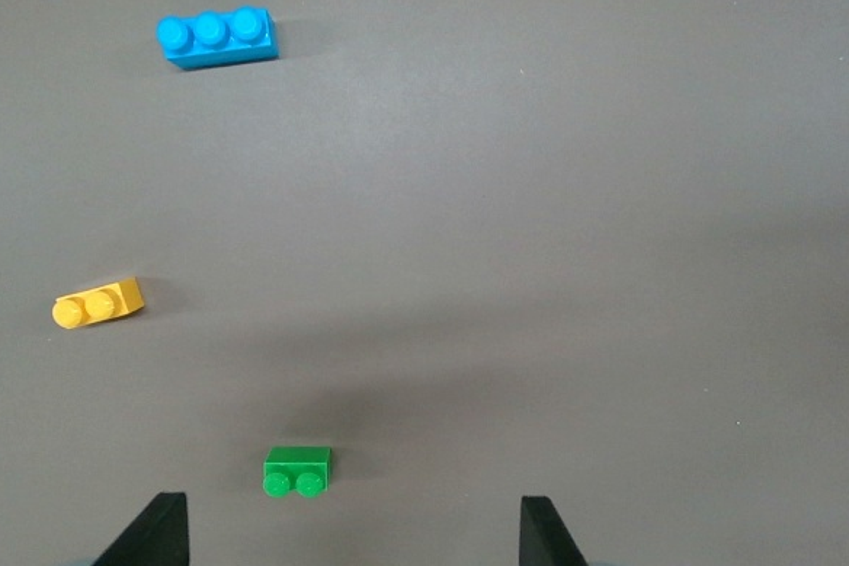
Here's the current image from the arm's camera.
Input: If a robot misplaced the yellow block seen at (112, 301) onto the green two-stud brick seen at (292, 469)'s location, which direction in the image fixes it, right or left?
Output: left
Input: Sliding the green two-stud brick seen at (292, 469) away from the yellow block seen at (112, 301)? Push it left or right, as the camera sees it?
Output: right
